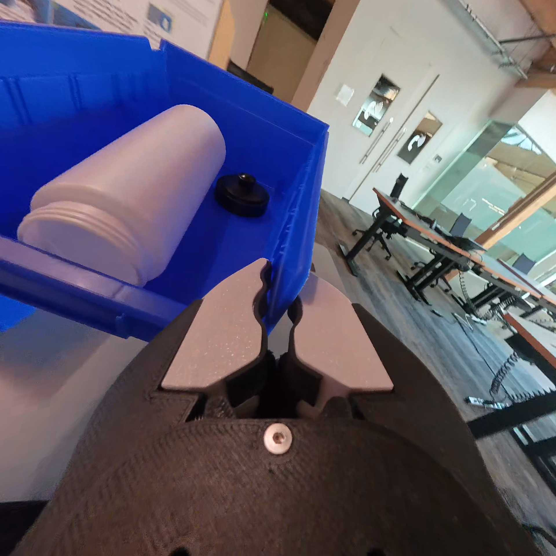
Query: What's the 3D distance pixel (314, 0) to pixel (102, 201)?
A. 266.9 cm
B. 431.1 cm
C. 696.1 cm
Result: C
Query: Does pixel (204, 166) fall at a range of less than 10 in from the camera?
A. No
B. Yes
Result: B
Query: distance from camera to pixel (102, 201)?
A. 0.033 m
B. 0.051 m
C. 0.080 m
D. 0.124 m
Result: D
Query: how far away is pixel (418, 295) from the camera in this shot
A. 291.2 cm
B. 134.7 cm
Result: A
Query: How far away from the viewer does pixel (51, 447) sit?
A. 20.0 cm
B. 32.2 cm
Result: A
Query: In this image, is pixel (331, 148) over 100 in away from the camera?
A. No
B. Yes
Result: B
